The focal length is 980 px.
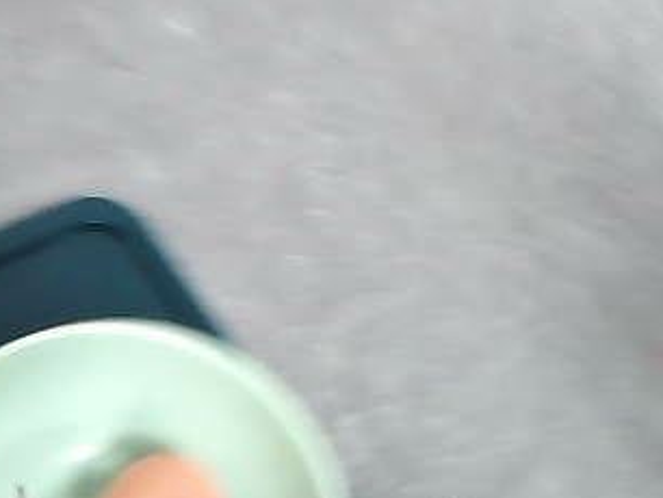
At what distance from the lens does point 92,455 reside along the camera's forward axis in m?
0.331

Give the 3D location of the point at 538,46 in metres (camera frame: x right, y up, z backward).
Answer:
(0.108, 0.106, -0.539)

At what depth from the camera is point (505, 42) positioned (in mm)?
532

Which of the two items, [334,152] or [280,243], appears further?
[334,152]

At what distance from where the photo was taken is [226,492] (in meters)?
0.329

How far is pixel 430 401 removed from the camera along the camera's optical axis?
0.405 meters

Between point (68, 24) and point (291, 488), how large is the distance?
0.252 meters

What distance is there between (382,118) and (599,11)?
16.5 cm

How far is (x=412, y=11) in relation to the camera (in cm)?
52.4

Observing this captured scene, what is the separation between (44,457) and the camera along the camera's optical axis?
322 millimetres

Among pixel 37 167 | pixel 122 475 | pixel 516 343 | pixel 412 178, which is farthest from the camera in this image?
pixel 412 178

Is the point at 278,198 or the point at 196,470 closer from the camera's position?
the point at 196,470

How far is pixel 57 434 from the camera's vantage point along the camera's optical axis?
0.322 meters

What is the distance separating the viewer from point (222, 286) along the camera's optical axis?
0.404 metres

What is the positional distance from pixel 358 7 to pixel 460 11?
5.7cm

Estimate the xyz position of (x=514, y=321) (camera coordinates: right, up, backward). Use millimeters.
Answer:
(80, -32, -440)

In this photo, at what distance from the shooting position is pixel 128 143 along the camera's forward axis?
426 millimetres

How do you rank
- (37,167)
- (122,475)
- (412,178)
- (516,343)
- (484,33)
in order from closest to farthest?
(122,475) < (37,167) < (516,343) < (412,178) < (484,33)

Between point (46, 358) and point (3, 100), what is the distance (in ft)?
0.519

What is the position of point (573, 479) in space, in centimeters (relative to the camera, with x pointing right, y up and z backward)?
(9.8, -9.4, -40.7)

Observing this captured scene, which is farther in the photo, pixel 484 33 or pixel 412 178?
pixel 484 33

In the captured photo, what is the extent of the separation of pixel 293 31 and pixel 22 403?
0.254 metres

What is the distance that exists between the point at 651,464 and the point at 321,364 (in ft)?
0.477
